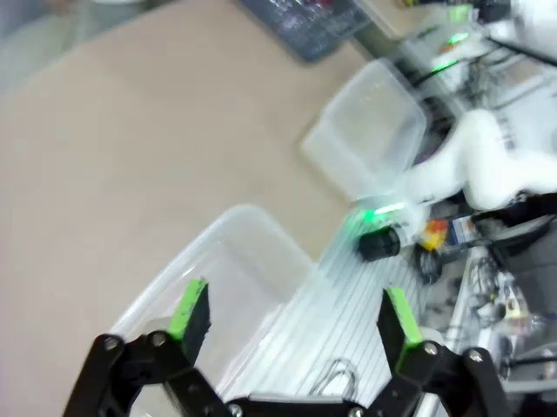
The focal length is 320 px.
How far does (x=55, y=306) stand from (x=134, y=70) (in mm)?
413

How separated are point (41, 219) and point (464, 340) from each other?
1.074 meters

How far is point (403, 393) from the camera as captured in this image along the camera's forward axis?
0.075 meters

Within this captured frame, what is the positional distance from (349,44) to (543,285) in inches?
105.22

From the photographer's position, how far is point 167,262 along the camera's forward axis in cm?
43.7

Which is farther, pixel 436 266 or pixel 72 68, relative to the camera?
pixel 436 266

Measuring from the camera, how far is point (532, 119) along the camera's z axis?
1311mm

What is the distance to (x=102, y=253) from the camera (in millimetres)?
392

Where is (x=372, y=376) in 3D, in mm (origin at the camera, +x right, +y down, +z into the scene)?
(247, 433, 733)

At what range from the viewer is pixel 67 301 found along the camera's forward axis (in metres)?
0.347

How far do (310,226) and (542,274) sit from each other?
2717 millimetres

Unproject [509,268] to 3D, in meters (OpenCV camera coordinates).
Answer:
(0.946, 0.229, 1.035)

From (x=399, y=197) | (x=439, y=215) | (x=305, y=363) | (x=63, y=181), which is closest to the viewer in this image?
(x=63, y=181)

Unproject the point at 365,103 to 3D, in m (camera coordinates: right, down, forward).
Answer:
(0.232, -0.291, 0.783)

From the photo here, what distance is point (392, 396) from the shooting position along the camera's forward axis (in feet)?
0.243

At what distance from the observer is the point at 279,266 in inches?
20.83

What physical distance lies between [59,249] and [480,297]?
3.722ft

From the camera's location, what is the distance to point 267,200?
1.812 feet

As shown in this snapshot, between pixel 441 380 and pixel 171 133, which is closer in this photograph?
pixel 441 380

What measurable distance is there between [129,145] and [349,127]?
1.621 feet

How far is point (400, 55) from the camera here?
1.489 meters

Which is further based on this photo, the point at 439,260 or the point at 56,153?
the point at 439,260

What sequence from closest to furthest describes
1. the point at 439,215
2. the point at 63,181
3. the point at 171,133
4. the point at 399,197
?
1. the point at 63,181
2. the point at 171,133
3. the point at 399,197
4. the point at 439,215
